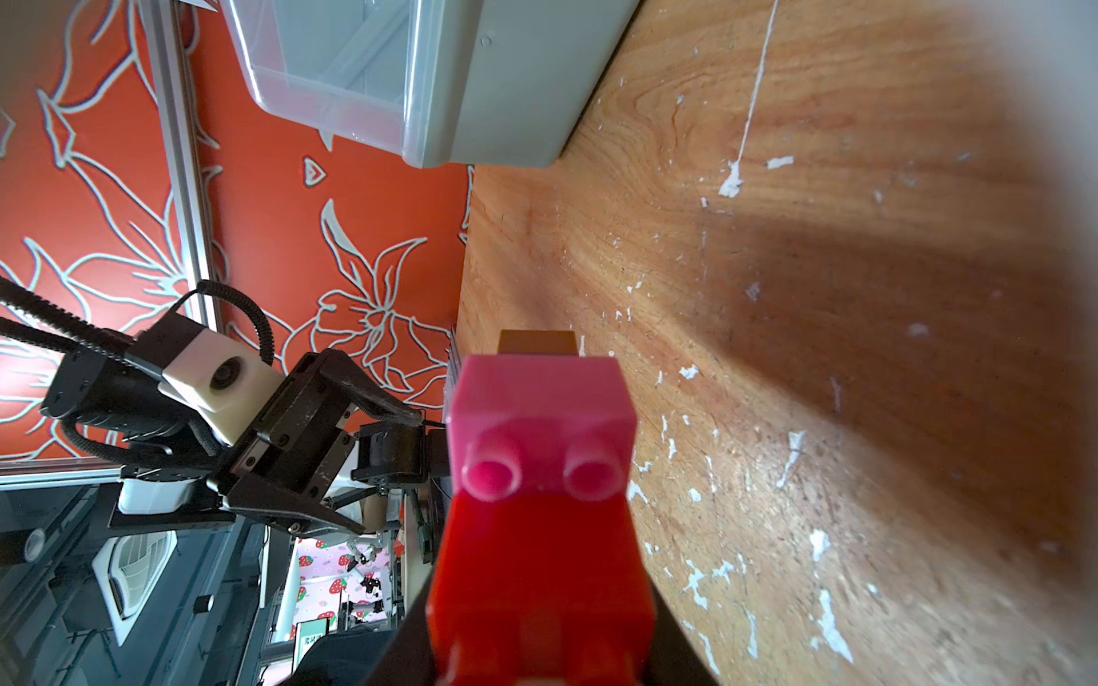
Query: I'm wondering whether the pink block is less wide than 7 centimetres.
Result: Yes.
Query: From where this photo was taken, how far away is the pink block? (in cm)
Result: I'd estimate 6.8 centimetres.
